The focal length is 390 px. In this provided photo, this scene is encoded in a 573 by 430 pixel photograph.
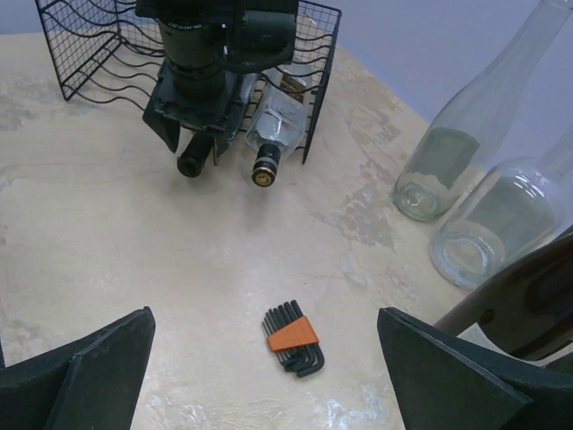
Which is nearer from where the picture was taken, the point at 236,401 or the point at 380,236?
the point at 236,401

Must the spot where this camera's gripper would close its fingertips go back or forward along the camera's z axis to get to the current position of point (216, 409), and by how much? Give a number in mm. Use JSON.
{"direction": "forward", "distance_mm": 198}

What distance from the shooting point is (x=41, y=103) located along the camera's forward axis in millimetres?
548

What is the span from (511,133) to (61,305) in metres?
0.67

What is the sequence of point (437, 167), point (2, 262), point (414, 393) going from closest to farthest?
point (414, 393) < point (2, 262) < point (437, 167)

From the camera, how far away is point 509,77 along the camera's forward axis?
410 mm

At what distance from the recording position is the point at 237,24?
0.32 metres

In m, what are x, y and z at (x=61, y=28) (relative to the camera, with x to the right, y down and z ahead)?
(-0.405, -0.335, 0.680)

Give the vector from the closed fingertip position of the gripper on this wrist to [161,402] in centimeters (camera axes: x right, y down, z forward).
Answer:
(-10.3, 12.9, 19.2)

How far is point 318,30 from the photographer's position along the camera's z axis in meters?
0.89

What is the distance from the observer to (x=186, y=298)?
1.329 ft

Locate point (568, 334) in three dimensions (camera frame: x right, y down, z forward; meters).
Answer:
(0.212, 0.090, 0.296)

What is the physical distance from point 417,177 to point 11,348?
49.2 cm

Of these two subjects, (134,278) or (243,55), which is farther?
(134,278)

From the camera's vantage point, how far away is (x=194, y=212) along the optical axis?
481mm

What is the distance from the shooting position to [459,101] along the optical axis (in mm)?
457

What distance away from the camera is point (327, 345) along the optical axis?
15.96 inches

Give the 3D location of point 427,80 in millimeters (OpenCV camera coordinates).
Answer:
(258, -247, 722)

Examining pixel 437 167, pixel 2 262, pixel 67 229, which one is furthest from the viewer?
pixel 437 167

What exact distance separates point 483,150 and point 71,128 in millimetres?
534

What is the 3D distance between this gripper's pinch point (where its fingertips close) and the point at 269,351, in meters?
0.26

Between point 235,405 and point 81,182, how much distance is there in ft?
1.06

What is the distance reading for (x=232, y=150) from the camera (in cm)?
56.9

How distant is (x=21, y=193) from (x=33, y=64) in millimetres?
280

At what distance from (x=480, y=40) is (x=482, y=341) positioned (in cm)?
50.3

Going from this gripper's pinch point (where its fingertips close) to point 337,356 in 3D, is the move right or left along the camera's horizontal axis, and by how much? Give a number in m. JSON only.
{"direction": "right", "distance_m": 0.061}

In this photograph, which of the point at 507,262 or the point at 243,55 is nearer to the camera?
the point at 243,55
